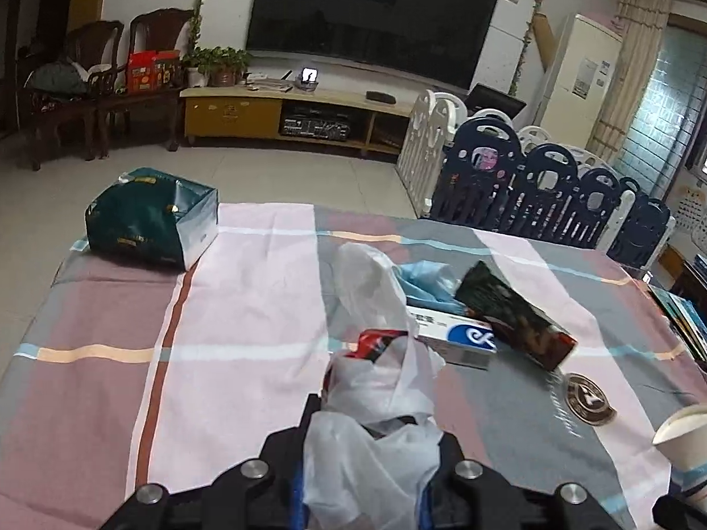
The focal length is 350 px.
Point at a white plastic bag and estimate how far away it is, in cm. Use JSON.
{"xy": [368, 463], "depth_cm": 7.9}
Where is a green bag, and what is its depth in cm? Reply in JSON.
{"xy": [153, 217], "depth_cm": 31.8}
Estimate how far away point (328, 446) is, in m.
0.084
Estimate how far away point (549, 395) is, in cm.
32.9
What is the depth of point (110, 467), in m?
0.186
